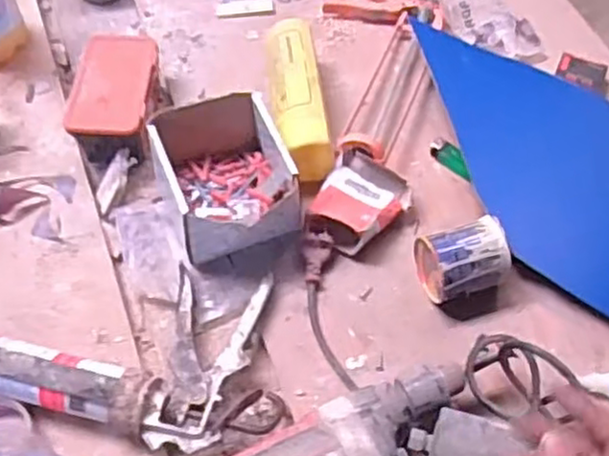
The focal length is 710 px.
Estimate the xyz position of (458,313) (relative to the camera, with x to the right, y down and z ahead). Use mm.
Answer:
(152, 85, 689)

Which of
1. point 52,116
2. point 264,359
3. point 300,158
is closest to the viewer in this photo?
point 264,359

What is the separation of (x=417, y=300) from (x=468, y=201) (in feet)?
0.427

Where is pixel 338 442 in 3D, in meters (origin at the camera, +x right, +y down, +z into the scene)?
(0.027, 0.170, 0.555)

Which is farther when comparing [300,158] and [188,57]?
[188,57]

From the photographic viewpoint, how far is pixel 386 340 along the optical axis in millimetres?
673

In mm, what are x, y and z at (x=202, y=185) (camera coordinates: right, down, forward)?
(-106, -44, 754)

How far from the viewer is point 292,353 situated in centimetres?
67.3

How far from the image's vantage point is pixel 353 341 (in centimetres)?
67.3

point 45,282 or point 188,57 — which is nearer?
point 45,282

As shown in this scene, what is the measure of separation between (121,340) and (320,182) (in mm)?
255

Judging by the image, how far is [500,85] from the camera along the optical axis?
800mm

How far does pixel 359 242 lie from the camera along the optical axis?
0.706 metres

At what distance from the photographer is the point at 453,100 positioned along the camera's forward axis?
789 mm

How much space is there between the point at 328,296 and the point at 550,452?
34.2cm

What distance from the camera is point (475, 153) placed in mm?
770

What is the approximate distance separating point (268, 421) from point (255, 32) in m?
0.496

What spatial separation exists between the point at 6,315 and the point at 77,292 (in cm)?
6.8

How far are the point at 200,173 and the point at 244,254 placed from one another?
10.1 centimetres

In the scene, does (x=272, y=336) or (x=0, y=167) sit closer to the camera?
(x=272, y=336)

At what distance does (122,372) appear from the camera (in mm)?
618

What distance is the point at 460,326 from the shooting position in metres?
0.687

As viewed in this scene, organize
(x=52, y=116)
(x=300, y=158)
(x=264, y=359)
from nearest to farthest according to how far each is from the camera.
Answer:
1. (x=264, y=359)
2. (x=300, y=158)
3. (x=52, y=116)
